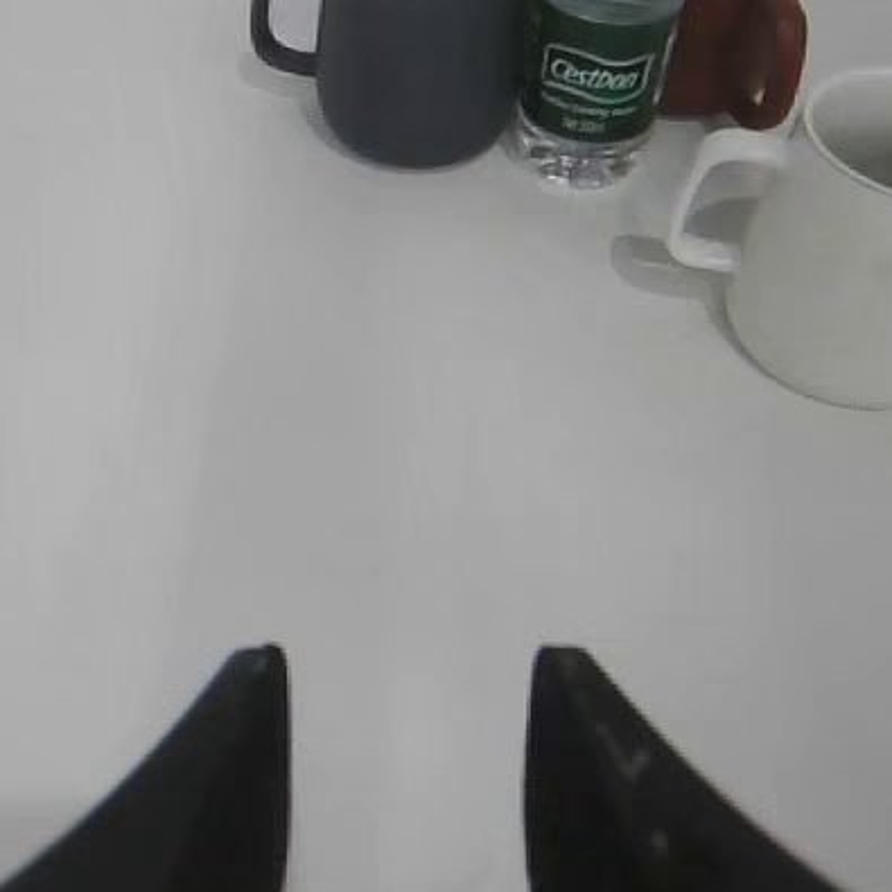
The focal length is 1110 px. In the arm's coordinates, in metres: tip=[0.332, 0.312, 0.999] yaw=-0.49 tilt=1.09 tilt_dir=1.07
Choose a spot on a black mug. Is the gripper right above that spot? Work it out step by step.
Black mug: at (416, 59)
Going straight down, the gripper lands: below the picture
Offset right in the picture ≈ 0.013 m
Offset up in the picture ≈ 0.346 m
Picture right, in the arm's axes = (cos(yaw), sin(yaw)) = (cos(-0.49), sin(-0.49)) = (0.882, -0.471)
Picture up, in the arm's axes = (-sin(yaw), cos(yaw)) = (0.471, 0.882)
Move = offset right * picture right + offset up * picture up = 0.013 * (0.882, -0.471) + 0.346 * (0.471, 0.882) = (0.174, 0.299) m
Target = tip + move = (0.332, 0.312) + (0.174, 0.299) = (0.506, 0.611) m
Distance to move = sqrt(0.174^2 + 0.299^2) = 0.346 m
Lined up (within 0.02 m)? 0.346 >= 0.02, so no
